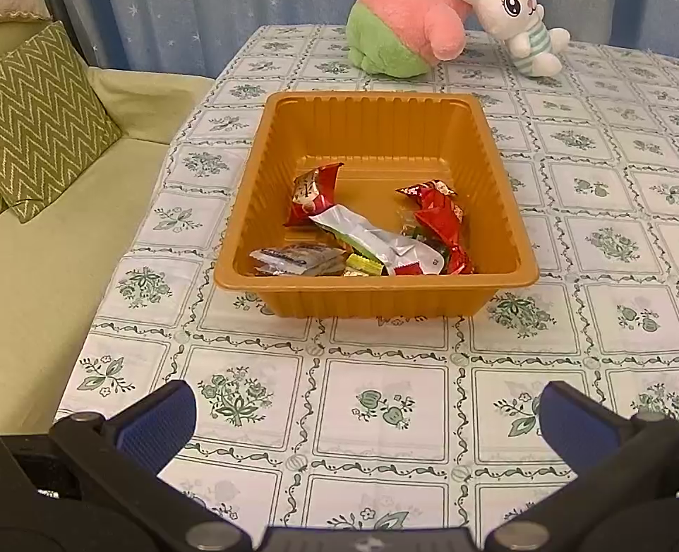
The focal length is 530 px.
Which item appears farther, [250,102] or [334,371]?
[250,102]

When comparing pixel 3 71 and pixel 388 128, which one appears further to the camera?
pixel 3 71

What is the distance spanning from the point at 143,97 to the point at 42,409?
0.772 m

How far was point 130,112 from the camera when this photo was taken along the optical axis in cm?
121.5

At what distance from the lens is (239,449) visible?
32.1 cm

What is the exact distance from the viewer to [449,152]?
0.525 metres

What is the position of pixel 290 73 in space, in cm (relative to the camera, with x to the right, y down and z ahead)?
(-7.1, -28.1, 69.7)

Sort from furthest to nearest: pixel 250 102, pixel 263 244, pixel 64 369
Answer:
pixel 64 369 > pixel 250 102 > pixel 263 244

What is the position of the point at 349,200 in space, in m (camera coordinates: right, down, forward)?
(0.009, -0.071, 0.494)

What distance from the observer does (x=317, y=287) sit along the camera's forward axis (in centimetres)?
33.1

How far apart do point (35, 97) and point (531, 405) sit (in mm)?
1197

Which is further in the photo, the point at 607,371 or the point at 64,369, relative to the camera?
the point at 64,369

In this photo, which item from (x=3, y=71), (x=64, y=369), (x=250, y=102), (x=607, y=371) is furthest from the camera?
(x=3, y=71)

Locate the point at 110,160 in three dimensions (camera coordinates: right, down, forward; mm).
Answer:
(-564, -277, 1185)

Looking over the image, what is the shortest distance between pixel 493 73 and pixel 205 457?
62.8cm

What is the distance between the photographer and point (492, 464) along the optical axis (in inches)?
12.02

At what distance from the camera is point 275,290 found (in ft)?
1.094

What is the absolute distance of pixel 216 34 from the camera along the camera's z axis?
1.165 meters

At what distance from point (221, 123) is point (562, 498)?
0.599m

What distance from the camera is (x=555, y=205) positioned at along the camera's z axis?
481 millimetres

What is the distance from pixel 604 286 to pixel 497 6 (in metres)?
0.417

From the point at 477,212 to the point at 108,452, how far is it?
1.298ft

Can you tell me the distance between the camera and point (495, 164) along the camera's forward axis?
0.422 meters
